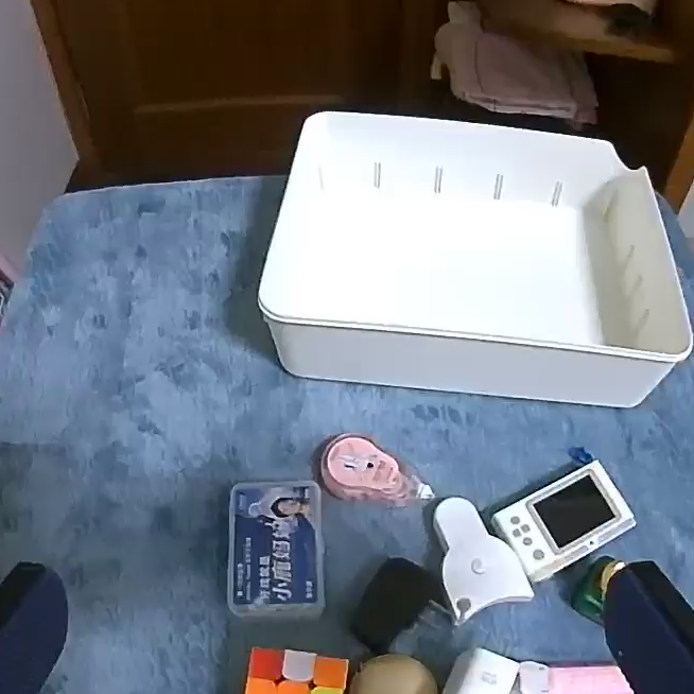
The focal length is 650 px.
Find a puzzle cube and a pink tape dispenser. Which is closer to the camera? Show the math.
Puzzle cube: pixel (294, 691), depth ≈ 32.2 cm
Pink tape dispenser: pixel (359, 470), depth ≈ 43.1 cm
Comparison: 32.2 < 43.1
Closer: puzzle cube
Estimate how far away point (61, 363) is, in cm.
50.3
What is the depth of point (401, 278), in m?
0.54
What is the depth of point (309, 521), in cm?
39.6
